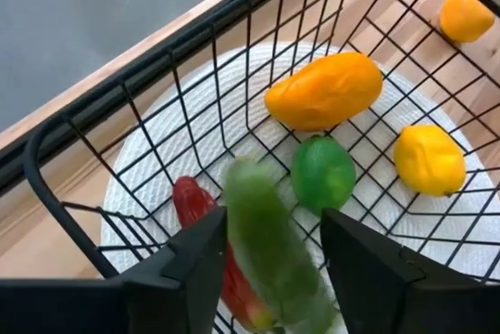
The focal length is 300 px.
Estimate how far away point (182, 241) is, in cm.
7.6
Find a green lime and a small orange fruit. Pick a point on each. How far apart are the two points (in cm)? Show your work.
Green lime: at (322, 166), depth ≈ 23.5 cm
Small orange fruit: at (467, 19), depth ≈ 33.7 cm
Difference across the image ≈ 25.3 cm
Depth difference = 33.7 − 23.5 = 10.2 cm
Straight-line distance = √(difference across the image² + depth difference²) = √(25.3² + 10.2²) = 27.3 cm
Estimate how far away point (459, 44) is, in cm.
36.2
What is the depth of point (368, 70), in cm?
25.4
